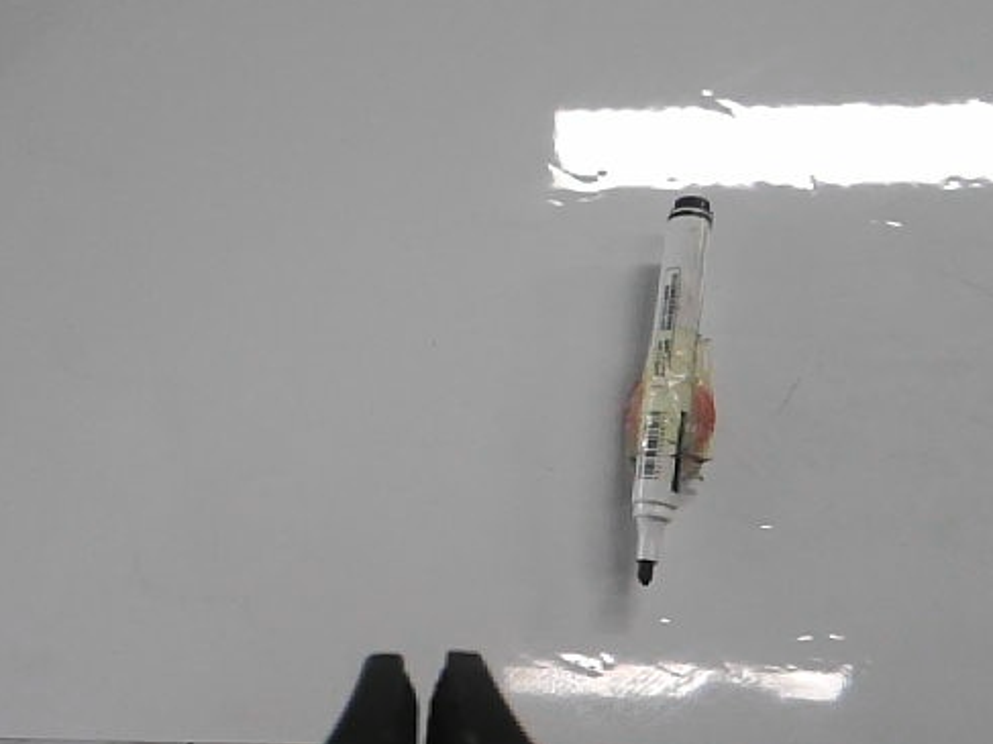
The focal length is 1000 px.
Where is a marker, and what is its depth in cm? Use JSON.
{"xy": [669, 414], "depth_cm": 33.5}
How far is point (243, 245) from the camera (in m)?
0.381
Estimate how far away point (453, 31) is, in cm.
40.7
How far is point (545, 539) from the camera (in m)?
0.346
